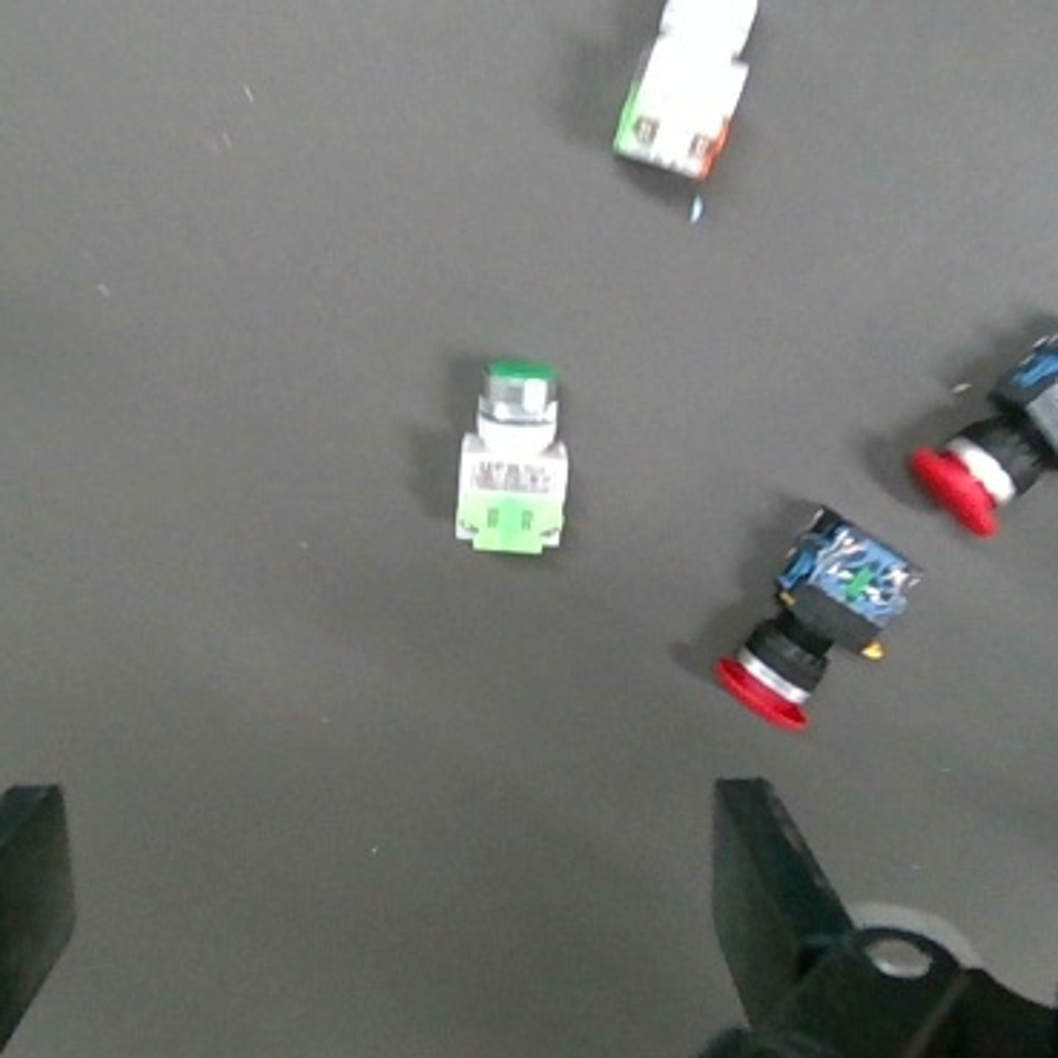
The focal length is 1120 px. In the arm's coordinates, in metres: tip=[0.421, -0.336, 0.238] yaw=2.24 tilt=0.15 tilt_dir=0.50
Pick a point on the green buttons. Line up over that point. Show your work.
Green buttons: pixel (514, 457)
Spot straight below the gripper: (453, 450)
Error right in the image ≈ 0.022 m
Error up in the image ≈ 0.004 m
Image right, in the arm's axes = (cos(yaw), sin(yaw)) = (cos(2.24), sin(2.24)) = (-0.620, 0.784)
Image up, in the arm's axes = (-sin(yaw), cos(yaw)) = (-0.784, -0.620)
Move = error right · image right + error up · image up = 0.022 · (-0.620, 0.784) + 0.004 · (-0.784, -0.620) = (-0.017, 0.015) m
New position = tip + move = (0.421, -0.336) + (-0.017, 0.015) = (0.404, -0.321) m
Distance to move = √((-0.017)² + 0.015²) = 0.023 m
Already lined up (within 0.02 m)? 0.023 ≥ 0.02, so no
